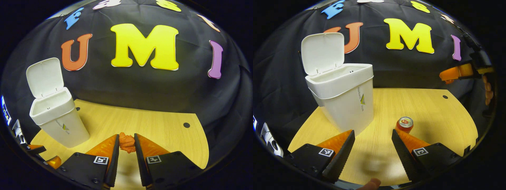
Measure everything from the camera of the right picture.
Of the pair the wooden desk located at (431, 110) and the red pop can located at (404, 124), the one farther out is the wooden desk.
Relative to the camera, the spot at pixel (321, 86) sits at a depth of 146 mm.
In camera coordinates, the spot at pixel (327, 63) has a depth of 267 mm.
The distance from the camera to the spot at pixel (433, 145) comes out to 67 mm.
